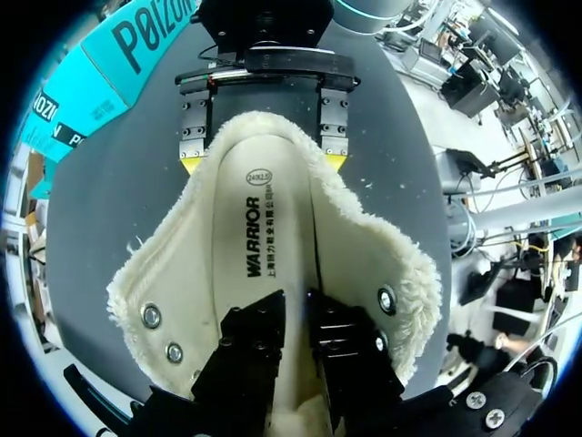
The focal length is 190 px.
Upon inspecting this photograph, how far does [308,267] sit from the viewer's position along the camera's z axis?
0.370 ft

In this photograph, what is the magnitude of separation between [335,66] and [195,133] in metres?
0.11

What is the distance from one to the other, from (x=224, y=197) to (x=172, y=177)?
77mm

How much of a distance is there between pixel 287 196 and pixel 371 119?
143 mm

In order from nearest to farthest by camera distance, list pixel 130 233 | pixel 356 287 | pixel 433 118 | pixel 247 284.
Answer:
1. pixel 356 287
2. pixel 247 284
3. pixel 130 233
4. pixel 433 118

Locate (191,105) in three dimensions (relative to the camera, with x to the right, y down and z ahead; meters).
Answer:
(-0.077, -0.087, 0.106)

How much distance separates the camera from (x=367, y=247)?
0.243 ft

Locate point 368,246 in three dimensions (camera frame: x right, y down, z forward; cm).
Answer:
(2.9, 0.9, 7.3)

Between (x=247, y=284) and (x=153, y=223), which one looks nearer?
(x=247, y=284)

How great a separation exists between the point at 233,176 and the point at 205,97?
6.7 centimetres

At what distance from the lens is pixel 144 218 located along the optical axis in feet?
0.45

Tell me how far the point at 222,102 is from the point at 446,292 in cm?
32.6

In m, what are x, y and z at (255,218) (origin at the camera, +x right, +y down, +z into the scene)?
(-0.025, -0.003, 0.116)

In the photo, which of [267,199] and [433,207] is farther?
[433,207]

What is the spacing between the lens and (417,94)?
3.978ft

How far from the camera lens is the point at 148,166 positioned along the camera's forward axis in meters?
0.14

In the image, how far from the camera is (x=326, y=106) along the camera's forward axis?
4.78 inches

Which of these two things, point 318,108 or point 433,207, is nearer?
point 318,108

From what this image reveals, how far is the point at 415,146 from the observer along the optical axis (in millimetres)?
182

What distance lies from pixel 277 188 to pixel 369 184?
92mm

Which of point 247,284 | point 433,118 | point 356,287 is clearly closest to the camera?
point 356,287

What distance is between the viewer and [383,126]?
0.18 m

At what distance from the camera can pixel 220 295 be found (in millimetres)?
104
